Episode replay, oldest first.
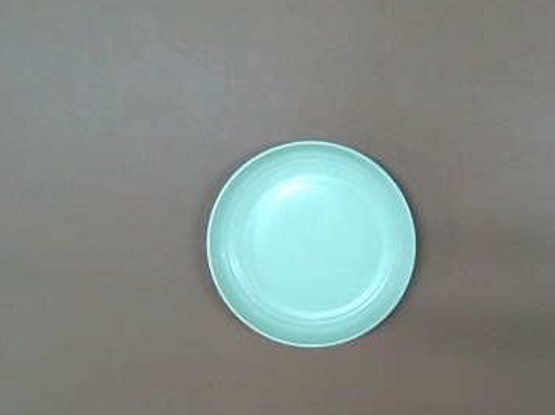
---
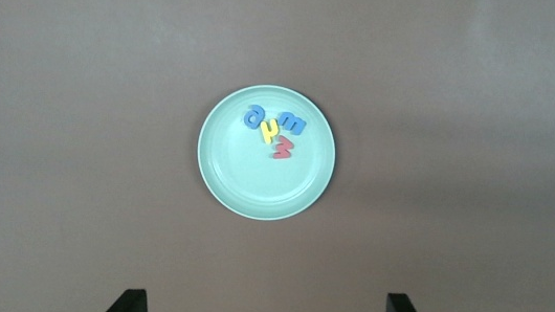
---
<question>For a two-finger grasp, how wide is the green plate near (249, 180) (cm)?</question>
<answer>approximately 20.1 centimetres</answer>
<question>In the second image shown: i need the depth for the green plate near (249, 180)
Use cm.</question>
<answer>approximately 61.7 centimetres</answer>
